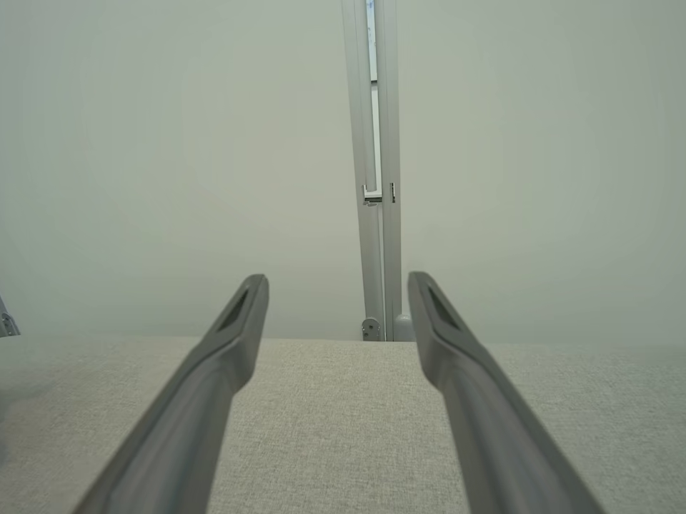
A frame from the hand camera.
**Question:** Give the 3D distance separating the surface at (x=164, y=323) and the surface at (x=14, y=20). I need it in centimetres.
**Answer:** Taking depth into account, the surface at (x=164, y=323) and the surface at (x=14, y=20) are 67.7 centimetres apart.

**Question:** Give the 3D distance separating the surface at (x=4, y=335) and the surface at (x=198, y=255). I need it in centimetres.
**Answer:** Taking depth into account, the surface at (x=4, y=335) and the surface at (x=198, y=255) are 69.9 centimetres apart.

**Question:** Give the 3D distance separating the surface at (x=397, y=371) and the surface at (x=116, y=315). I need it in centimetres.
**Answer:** Taking depth into account, the surface at (x=397, y=371) and the surface at (x=116, y=315) are 76.1 centimetres apart.

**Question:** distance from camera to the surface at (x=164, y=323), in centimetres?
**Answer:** The surface at (x=164, y=323) sits 80.6 centimetres from the camera.

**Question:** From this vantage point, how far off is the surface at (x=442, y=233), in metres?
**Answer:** The surface at (x=442, y=233) sits 0.638 metres from the camera.

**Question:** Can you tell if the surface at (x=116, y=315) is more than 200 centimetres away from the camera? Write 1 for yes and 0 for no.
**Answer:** 0

